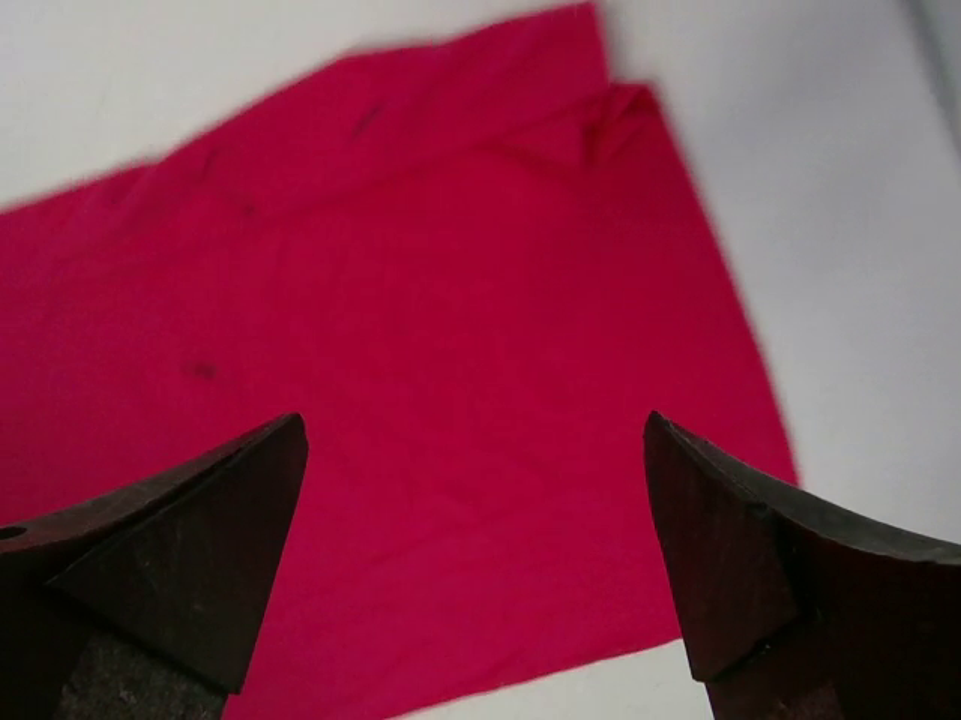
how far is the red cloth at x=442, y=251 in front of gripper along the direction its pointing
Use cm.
15.4

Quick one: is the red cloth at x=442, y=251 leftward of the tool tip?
Yep.

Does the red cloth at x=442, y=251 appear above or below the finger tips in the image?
Above.

